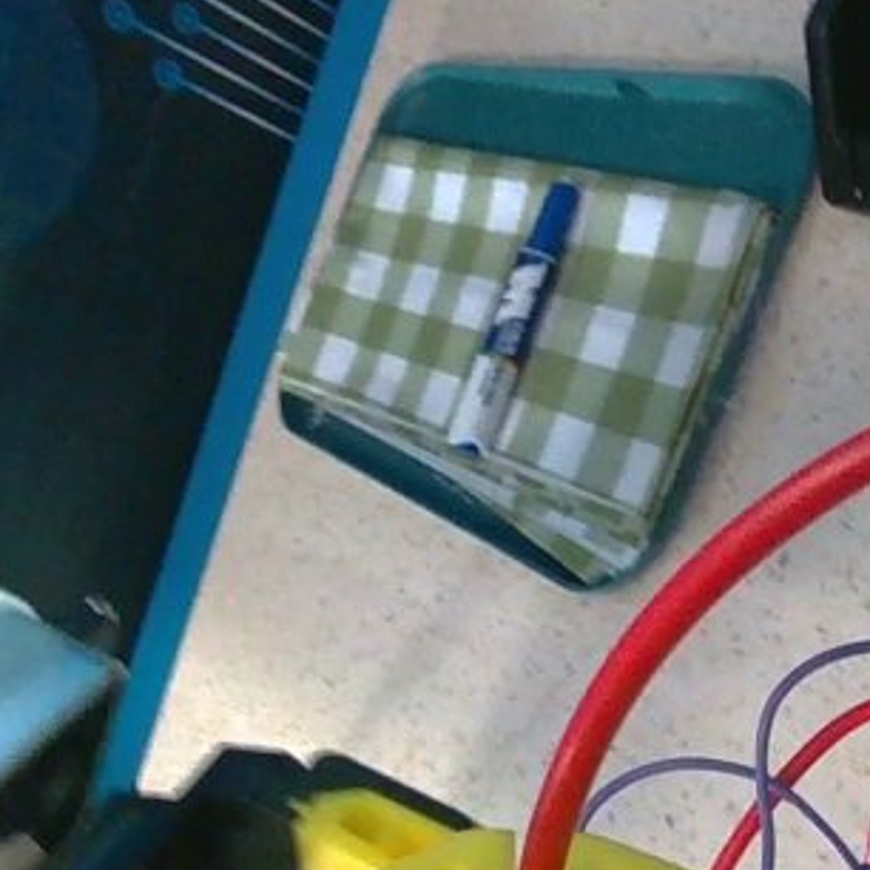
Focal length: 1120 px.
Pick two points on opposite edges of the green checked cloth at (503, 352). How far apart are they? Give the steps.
Actual size ≈ 15.5 cm
Edges: (451, 479), (579, 169)
Apparent size = sqrt((579 - 451)^2 + (479 - 169)^2) = 335 px
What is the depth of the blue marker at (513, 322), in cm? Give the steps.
Actual size ≈ 12.9 cm
Edges: (466, 450), (565, 183)
Apparent size = sqrt((565 - 466)^2 + (450 - 183)^2) = 285 px
Depth = focal length * actual size / apparent size = 1120 * 12.9 / 285 = 50.7 cm
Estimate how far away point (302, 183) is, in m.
0.739
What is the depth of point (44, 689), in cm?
15.6
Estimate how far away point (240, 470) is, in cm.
68.6
